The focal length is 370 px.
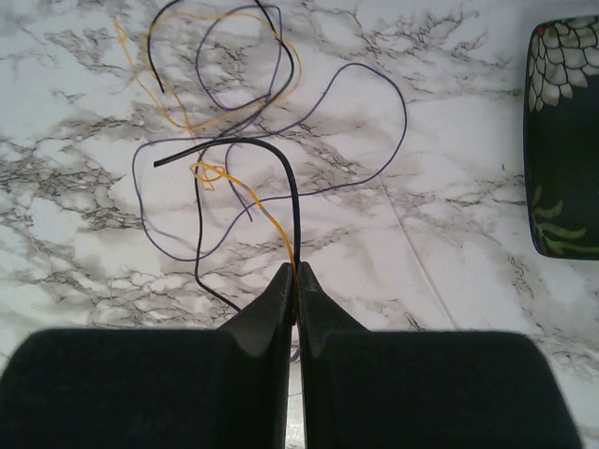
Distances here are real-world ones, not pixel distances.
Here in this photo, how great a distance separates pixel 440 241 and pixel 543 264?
9.1 cm

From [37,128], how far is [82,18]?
0.385 ft

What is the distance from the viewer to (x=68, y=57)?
1.184 feet

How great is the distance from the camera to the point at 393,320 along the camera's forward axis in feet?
1.090

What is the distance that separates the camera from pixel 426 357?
3.2 cm

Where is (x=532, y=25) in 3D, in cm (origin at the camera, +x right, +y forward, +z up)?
(20.4, 31.8, 17.4)

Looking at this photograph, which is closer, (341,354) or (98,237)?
(341,354)

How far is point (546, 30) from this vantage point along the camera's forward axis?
293 mm

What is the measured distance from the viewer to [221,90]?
34.6cm

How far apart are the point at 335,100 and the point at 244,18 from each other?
0.116 metres

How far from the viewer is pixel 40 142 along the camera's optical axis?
365 mm

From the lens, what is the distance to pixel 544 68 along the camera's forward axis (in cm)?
30.0

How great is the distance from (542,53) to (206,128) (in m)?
0.295

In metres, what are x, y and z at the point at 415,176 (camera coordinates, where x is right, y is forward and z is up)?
(0.104, 0.329, 0.043)

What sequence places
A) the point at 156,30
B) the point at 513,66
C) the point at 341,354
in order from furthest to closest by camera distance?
the point at 156,30 → the point at 513,66 → the point at 341,354

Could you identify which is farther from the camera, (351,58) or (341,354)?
(351,58)

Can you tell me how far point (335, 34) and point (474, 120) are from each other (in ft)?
0.485

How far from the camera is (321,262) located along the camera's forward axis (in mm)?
338

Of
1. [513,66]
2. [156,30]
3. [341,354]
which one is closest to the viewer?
[341,354]

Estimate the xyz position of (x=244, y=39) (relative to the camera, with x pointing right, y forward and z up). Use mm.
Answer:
(-52, 343, 173)

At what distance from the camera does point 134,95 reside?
35.5 centimetres

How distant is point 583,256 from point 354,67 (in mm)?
248
